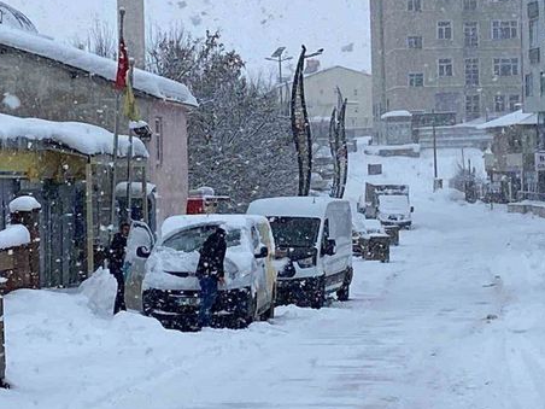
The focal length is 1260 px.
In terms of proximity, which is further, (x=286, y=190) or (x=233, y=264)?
(x=286, y=190)

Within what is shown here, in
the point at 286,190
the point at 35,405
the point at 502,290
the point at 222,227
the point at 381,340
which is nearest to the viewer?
the point at 35,405

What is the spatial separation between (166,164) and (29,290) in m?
20.8

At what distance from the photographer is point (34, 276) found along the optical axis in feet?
73.9

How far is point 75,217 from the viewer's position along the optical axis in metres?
31.6

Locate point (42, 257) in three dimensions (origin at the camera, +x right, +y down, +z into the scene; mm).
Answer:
(-5276, 1219, 28941)

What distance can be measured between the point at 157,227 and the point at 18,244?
1632cm

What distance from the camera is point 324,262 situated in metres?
25.5

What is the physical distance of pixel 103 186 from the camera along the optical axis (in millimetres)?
33086

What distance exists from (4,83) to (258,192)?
76.2 feet

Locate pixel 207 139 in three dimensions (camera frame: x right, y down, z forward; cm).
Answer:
(-286, -288, 5581)

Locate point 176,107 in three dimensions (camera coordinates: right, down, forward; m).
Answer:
(-3.28, -3.30, 43.13)

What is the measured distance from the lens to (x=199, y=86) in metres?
58.8

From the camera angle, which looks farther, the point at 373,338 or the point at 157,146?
the point at 157,146

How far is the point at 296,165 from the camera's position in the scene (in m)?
60.6

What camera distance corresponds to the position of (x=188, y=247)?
20.7 meters

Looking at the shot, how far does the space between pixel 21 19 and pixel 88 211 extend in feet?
44.9

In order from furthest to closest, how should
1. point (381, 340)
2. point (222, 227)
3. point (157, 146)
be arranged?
1. point (157, 146)
2. point (222, 227)
3. point (381, 340)

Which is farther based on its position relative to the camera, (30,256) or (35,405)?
(30,256)

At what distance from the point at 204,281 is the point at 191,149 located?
36705 mm

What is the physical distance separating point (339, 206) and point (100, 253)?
5.54 metres

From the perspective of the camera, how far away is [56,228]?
100 feet

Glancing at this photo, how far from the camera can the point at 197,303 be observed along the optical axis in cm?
1949
